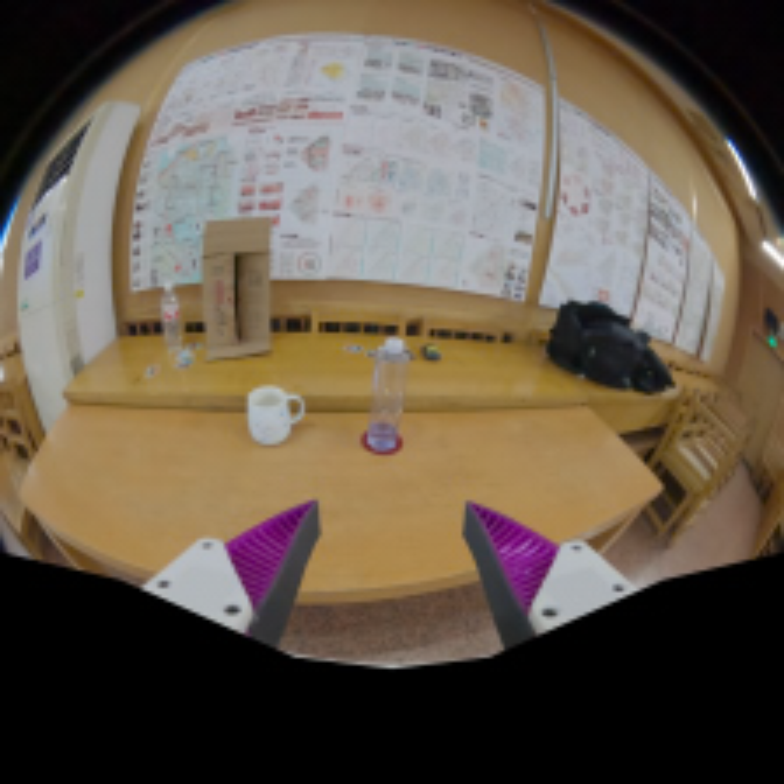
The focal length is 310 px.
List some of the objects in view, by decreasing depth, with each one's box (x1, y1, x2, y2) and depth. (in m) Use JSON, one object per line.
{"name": "white poster", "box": [539, 102, 648, 315], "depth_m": 1.158}
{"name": "wooden chair", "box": [312, 304, 406, 336], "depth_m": 1.093}
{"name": "black bag", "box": [546, 301, 672, 392], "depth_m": 0.952}
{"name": "brown cardboard box", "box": [203, 217, 273, 360], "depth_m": 0.750}
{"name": "clear plastic bottle", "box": [161, 280, 182, 354], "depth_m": 0.740}
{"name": "white mug", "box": [248, 385, 304, 444], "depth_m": 0.558}
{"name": "clear plastic bottle", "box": [368, 336, 410, 452], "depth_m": 0.540}

